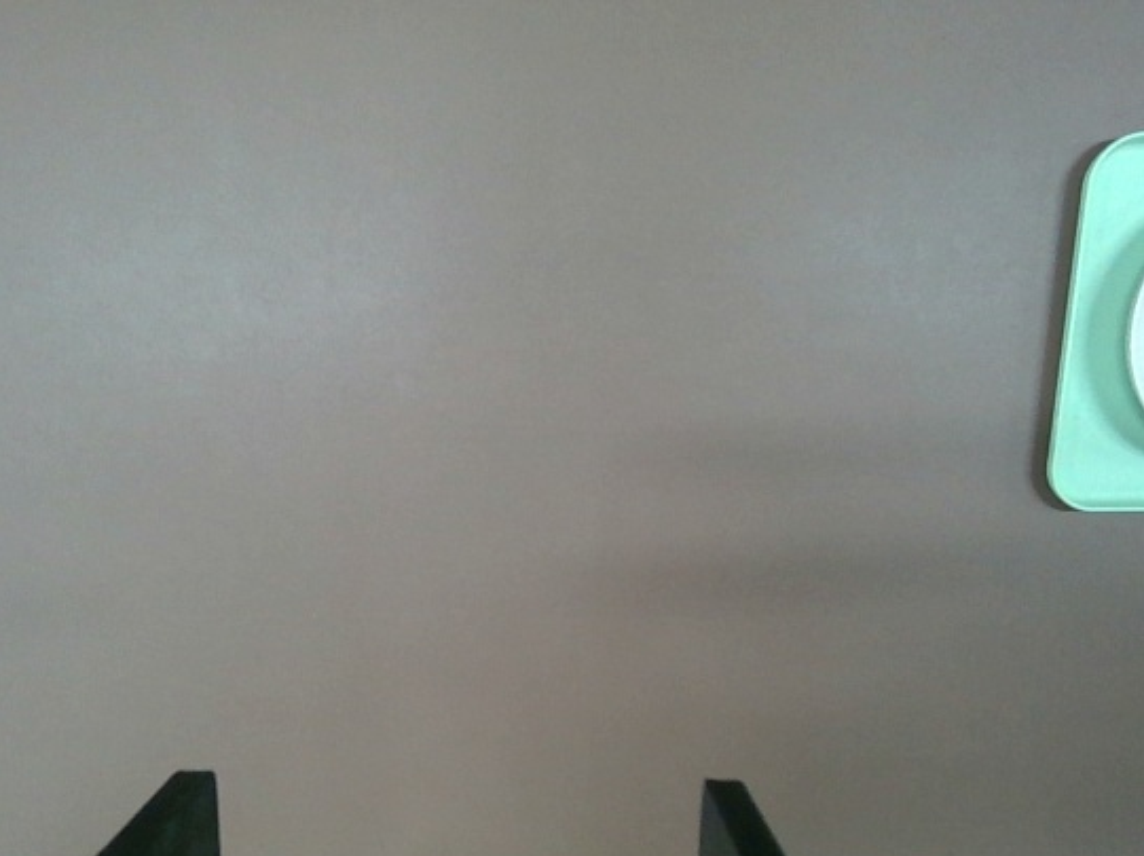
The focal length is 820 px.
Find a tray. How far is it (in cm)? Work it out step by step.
Position in the image: (1113, 463)
Edge pixels: (1114, 142), (1114, 510)
Span in the image = 510 - 142 = 368 px
Actual span ≈ 26.3 cm
Distance = focal length × actual span / span in the image = 820 × 26.3 / 368 = 58.6 cm
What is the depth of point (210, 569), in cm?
63.3
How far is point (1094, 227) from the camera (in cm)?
57.6
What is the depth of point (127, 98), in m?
0.569
